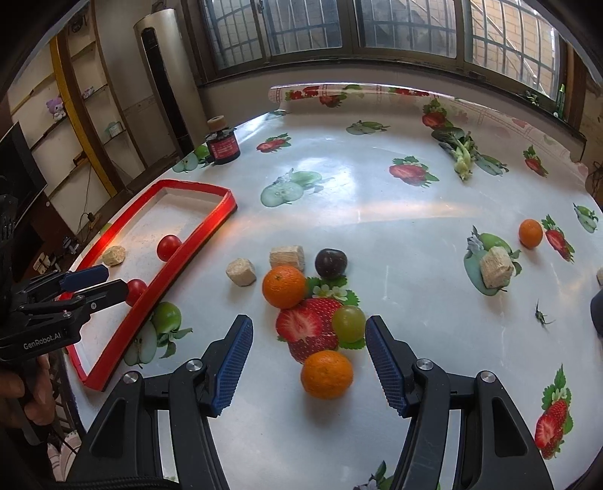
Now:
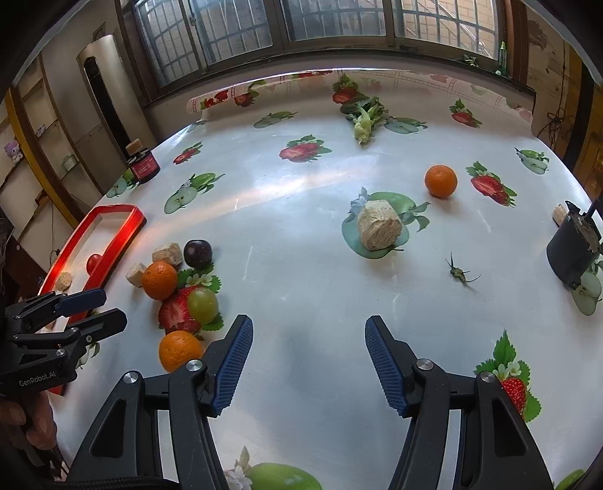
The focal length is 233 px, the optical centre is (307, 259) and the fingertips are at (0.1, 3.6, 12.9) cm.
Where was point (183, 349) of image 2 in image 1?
[344, 372]
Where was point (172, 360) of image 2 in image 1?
[326, 383]
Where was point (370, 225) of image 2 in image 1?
[496, 269]
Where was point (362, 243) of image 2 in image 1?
[484, 281]
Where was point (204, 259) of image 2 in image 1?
[341, 271]
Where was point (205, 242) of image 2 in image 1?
[342, 253]
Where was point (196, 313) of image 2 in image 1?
[345, 332]
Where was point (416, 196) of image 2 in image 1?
[511, 242]
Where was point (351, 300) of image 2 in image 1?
[475, 330]
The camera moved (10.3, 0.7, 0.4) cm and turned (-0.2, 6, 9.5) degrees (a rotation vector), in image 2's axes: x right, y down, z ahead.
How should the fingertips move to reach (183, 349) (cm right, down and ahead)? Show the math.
Match in image 1: (344, 372)
Lens distortion: too large to triangulate
Depth ≈ 13.2 cm
Right of the camera ≈ -8.4 cm
Down from the camera ≈ 6.0 cm
From the fingertips = (right, down, depth) - fingertips = (-8.4, 6.0, 13.2) - (0.1, 3.6, 12.9) = (-8.5, 2.4, 0.3) cm
Between the fingers? no
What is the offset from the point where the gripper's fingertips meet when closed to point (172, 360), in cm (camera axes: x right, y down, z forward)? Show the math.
Match in image 1: (326, 383)
Lens distortion: too large to triangulate
Depth ≈ 12.7 cm
Right of the camera ≈ -9.1 cm
Down from the camera ≈ 6.8 cm
From the fingertips = (right, down, depth) - fingertips = (-9.1, 6.8, 12.7) - (0.1, 3.6, 12.9) = (-9.2, 3.2, -0.2) cm
Between the fingers? no
